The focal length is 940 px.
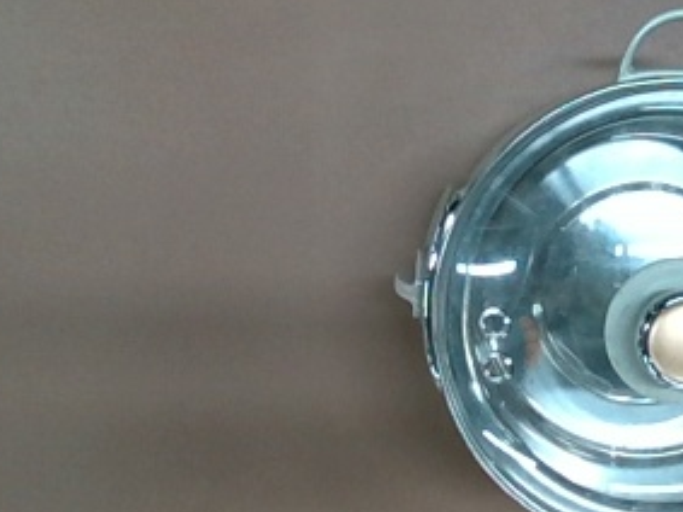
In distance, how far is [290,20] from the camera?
0.599 meters

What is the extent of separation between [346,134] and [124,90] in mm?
143

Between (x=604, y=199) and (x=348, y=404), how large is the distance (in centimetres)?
21.1

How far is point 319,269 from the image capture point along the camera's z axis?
0.611 meters

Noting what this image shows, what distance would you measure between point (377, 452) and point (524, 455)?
0.139m

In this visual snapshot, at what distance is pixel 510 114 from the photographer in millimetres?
580

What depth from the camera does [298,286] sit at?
614 mm

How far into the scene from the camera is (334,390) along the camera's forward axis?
616 millimetres

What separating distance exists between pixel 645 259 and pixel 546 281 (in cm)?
6.3

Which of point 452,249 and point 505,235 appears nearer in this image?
point 452,249

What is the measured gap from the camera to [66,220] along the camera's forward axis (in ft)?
2.090

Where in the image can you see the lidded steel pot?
(669, 320)

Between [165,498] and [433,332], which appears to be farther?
[165,498]

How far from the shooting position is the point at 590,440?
0.540 meters

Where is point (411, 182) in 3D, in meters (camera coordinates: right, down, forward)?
(0.046, -0.047, 0.595)

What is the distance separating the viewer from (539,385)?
0.543 m

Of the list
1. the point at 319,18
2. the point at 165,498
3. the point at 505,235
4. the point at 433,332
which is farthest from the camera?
the point at 165,498

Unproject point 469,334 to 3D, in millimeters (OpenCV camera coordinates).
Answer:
(70, 42, 502)
